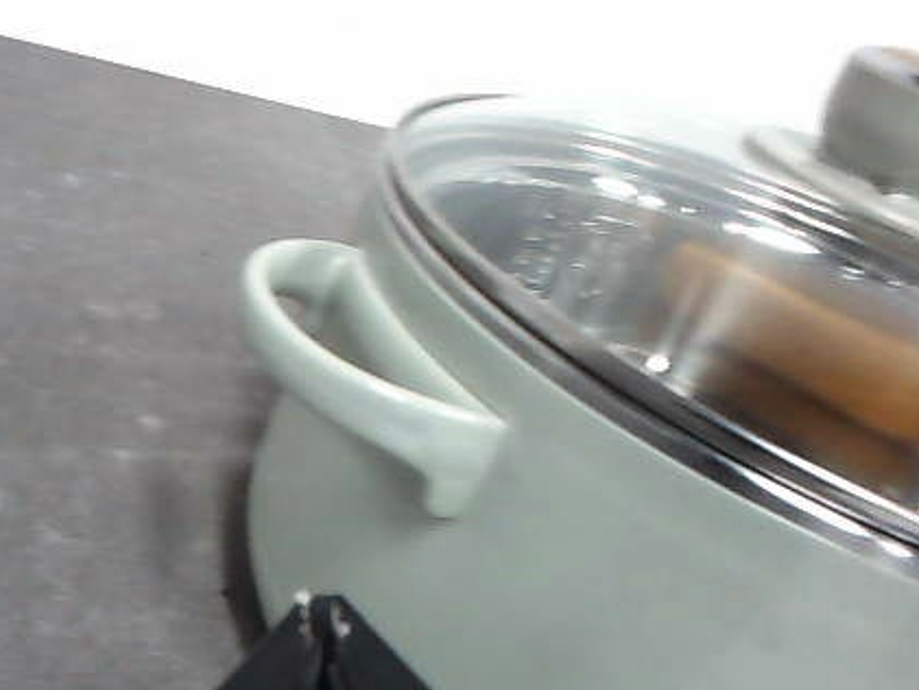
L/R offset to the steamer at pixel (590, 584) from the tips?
right: 5.0 cm
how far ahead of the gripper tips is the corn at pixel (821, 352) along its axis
18.9 cm
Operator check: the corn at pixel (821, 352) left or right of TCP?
right
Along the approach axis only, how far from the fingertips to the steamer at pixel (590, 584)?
4.8 cm
